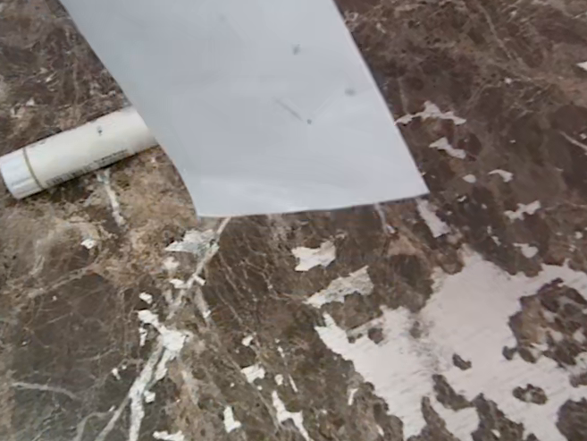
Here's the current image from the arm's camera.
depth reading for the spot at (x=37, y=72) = 0.417 m
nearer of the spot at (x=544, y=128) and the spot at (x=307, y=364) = the spot at (x=307, y=364)
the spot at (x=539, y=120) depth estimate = 0.356 m
